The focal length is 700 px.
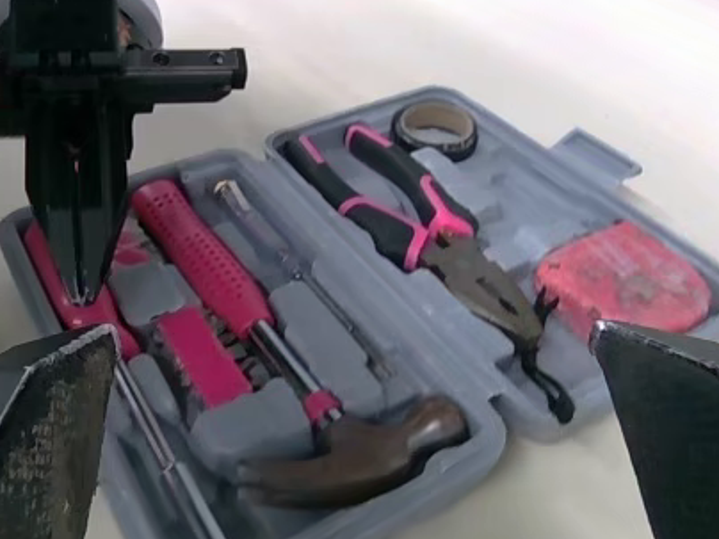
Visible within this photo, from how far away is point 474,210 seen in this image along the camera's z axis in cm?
31.0

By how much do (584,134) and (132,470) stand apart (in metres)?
0.255

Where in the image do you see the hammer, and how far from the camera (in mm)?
[351,454], 213 mm

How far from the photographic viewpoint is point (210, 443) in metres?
0.216

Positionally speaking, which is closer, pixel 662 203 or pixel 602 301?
pixel 602 301

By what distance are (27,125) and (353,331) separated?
137 mm

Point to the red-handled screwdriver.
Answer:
[45,264]

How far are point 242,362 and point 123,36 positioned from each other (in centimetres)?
12.1

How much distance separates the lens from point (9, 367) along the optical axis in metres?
0.071

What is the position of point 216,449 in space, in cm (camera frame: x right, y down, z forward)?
(-4.5, 5.7, 21.5)

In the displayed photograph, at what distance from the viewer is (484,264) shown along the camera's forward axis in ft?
0.929

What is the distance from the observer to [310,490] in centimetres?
20.5

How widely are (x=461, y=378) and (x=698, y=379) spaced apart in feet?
0.526

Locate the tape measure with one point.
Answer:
(618, 280)

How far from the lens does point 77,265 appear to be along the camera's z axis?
218 mm

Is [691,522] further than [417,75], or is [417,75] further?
[417,75]

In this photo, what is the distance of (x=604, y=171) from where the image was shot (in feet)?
1.074

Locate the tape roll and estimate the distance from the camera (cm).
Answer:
(436,127), 36.8 cm

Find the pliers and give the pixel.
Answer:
(422, 225)

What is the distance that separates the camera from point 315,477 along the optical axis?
8.17 inches

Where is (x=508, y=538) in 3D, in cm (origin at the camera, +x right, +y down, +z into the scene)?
(4.5, 8.2, 21.2)

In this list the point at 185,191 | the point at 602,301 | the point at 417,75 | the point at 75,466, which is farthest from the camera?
the point at 417,75
